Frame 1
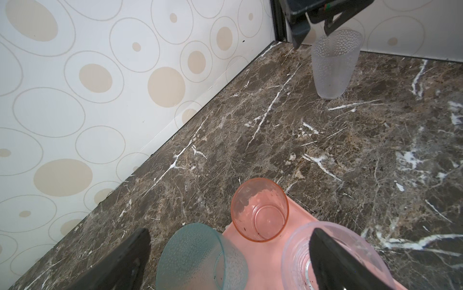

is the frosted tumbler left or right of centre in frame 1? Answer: right
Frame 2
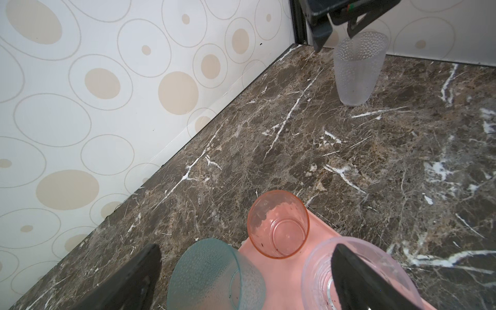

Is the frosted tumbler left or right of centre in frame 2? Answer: right
